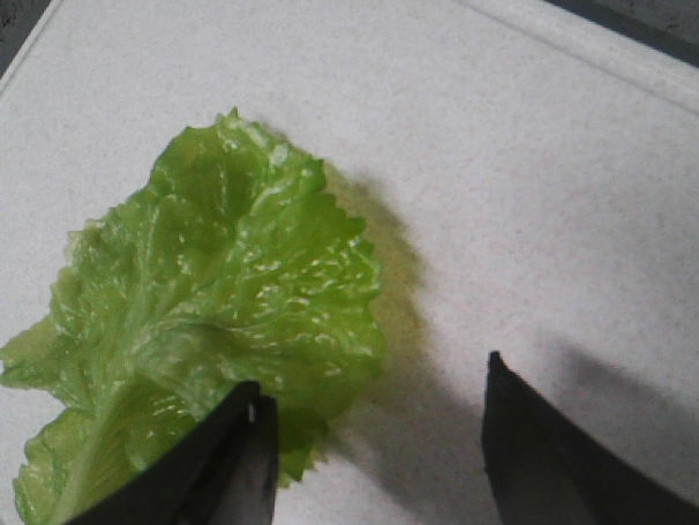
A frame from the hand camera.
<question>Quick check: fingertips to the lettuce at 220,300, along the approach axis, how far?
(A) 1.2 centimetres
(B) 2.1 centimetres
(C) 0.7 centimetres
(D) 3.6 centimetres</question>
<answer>D</answer>
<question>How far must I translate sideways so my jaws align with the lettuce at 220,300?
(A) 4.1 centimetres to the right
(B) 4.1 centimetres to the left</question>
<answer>B</answer>
